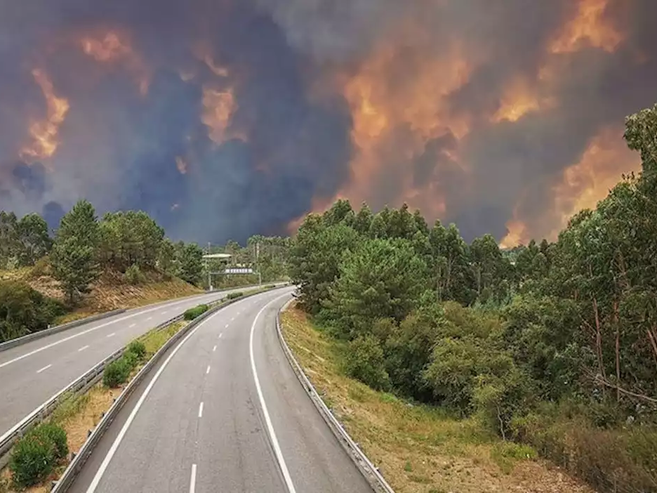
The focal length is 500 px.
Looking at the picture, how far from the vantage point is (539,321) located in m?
39.7

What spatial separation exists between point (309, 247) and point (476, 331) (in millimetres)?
30311

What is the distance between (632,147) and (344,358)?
31223 mm

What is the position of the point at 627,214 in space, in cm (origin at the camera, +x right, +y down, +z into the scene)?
(1330, -142, 2231)

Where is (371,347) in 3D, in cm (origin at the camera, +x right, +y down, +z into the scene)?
(375, 881, 4336)

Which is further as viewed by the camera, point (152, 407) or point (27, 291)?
point (27, 291)

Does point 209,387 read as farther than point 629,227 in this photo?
Yes

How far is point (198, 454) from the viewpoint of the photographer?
18.7 meters

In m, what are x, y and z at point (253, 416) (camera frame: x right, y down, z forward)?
(-3.59, 8.12, 23.65)

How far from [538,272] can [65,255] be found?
60.7m

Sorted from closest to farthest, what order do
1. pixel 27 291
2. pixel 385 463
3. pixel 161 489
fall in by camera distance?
pixel 161 489, pixel 385 463, pixel 27 291

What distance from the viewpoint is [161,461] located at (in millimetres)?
17879

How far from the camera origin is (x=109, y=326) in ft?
172

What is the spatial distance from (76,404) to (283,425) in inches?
420

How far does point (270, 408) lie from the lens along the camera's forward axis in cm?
2502

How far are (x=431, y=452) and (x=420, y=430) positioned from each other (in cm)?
549

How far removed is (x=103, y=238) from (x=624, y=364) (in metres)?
72.7

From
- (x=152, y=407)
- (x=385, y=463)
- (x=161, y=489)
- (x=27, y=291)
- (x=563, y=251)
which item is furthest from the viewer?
(x=27, y=291)

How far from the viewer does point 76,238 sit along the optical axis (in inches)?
2560

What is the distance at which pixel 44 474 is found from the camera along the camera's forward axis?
16.3 metres

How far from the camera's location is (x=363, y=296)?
169 feet

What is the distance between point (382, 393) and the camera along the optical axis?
3881cm
